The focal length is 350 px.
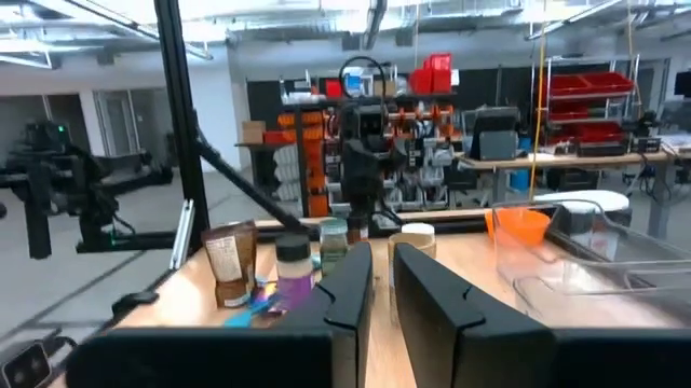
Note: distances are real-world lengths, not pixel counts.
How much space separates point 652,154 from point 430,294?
9.158ft

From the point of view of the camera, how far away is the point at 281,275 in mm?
438

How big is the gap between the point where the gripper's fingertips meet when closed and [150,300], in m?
0.534

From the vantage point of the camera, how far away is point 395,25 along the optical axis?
455.8 centimetres

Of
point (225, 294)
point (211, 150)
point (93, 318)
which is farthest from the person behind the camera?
point (93, 318)

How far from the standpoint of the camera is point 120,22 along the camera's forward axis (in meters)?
4.065

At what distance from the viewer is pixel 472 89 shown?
15.042 feet

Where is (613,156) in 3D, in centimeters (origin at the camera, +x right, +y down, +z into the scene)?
(165.7, -24.9, 215.0)

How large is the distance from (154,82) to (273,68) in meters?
1.668

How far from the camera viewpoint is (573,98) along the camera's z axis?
3.506 meters

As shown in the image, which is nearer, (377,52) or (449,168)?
(449,168)

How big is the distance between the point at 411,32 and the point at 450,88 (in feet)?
9.445

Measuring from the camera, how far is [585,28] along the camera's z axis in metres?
4.603

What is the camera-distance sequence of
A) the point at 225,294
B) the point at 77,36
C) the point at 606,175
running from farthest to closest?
the point at 77,36 → the point at 606,175 → the point at 225,294

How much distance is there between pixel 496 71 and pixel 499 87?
0.703 ft

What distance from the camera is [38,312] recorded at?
2.157 meters

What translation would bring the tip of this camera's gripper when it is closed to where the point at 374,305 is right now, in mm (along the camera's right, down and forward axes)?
(27, 132, 374)

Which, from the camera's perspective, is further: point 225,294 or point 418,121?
point 418,121

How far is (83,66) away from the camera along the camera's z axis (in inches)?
184.97

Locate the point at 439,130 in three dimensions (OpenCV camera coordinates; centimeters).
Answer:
(60.4, -42.7, 226.3)

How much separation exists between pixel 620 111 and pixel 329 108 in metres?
3.123

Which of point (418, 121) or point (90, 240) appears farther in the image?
point (418, 121)

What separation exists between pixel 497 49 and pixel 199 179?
4.850 meters

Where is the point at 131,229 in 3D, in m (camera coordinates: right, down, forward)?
(-0.494, 0.074, 0.798)

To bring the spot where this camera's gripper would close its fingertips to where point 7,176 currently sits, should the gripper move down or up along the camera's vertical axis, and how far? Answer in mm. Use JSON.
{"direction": "up", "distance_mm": 54}

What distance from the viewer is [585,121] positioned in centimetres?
335.1

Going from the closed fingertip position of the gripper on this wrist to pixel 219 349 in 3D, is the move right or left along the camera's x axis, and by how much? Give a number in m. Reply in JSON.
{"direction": "left", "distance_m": 0.023}
